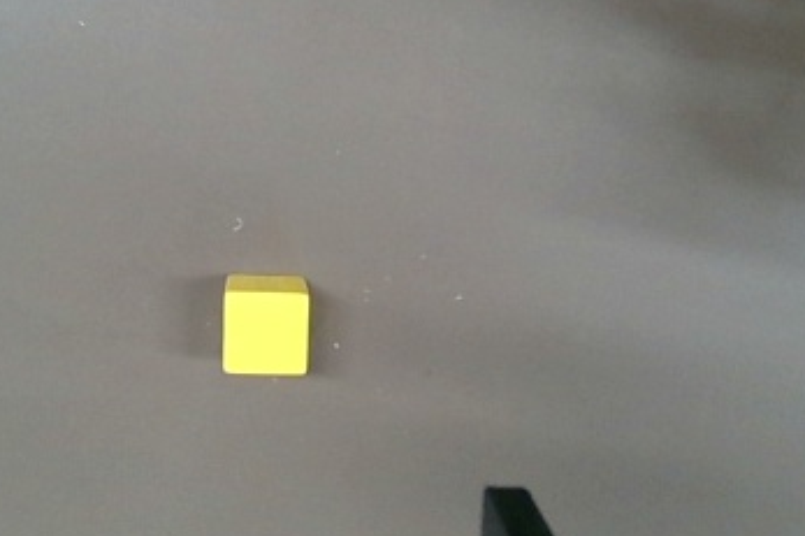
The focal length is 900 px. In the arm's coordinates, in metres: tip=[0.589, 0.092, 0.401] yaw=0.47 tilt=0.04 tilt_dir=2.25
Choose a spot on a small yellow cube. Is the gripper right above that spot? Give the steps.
Small yellow cube: pixel (265, 326)
Going straight down, the gripper lands at: (268, 225)
Error right in the image ≈ -0.002 m
Error up in the image ≈ -0.053 m
Image right, in the arm's axes = (cos(yaw), sin(yaw)) = (cos(0.47), sin(0.47)) = (0.892, 0.453)
Image up, in the arm's axes = (-sin(yaw), cos(yaw)) = (-0.453, 0.892)
Move = error right × image right + error up × image up = -0.002 × (0.892, 0.453) + (-0.053) × (-0.453, 0.892) = (0.022, -0.048) m
Target = tip + move = (0.589, 0.092) + (0.022, -0.048) = (0.611, 0.044) m
Length of the move = √(0.022² + (-0.048)²) = 0.053 m
Lined up (within 0.02 m)? 0.053 ≥ 0.02, so no
